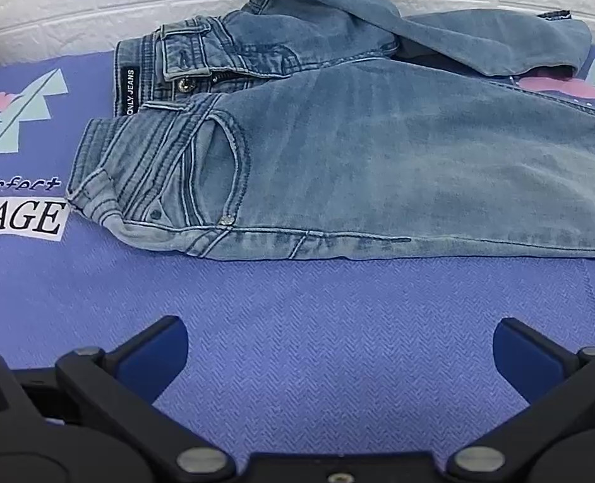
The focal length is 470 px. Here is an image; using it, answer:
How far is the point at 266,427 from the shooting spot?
0.629ft

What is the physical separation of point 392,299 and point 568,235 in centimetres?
11.4

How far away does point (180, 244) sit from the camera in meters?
0.26

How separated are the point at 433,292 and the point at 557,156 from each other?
14.1cm

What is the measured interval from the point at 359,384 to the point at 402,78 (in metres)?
0.23

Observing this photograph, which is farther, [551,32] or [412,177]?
[551,32]

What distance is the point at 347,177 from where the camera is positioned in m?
0.29

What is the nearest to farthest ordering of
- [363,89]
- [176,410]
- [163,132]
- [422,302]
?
[176,410], [422,302], [163,132], [363,89]

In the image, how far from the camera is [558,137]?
0.31m

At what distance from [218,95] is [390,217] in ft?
0.50

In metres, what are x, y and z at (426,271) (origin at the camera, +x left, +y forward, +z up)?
(-0.067, 0.242, -0.016)

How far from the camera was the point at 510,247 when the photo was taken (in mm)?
241

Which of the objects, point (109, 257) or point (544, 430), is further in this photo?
point (109, 257)

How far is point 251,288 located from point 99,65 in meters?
0.36

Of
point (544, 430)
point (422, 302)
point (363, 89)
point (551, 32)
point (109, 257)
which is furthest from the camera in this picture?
point (551, 32)

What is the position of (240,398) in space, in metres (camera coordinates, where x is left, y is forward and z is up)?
(0.026, 0.203, -0.070)

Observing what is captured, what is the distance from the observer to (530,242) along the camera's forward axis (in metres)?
0.24

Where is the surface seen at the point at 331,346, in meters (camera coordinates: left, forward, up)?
(-0.016, 0.217, -0.049)

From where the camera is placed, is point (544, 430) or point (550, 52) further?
point (550, 52)

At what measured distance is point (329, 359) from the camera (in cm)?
21.3

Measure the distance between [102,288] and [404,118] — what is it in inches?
8.82

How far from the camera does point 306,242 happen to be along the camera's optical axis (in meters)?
0.26

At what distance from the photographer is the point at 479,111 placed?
311mm
